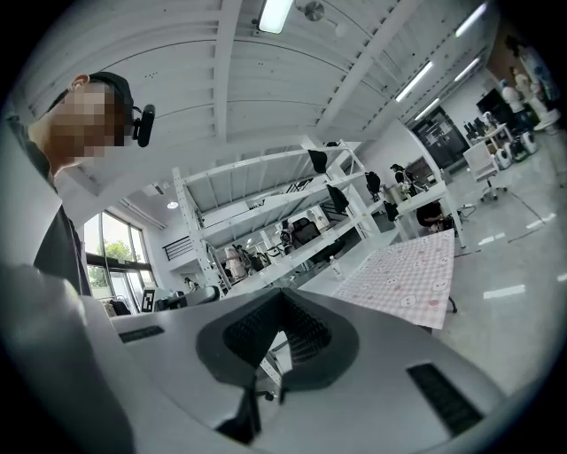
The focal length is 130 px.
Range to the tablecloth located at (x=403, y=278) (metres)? 0.551 metres
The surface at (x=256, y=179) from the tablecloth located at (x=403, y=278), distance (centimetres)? 141.9 centimetres
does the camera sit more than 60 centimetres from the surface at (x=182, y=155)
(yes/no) Yes
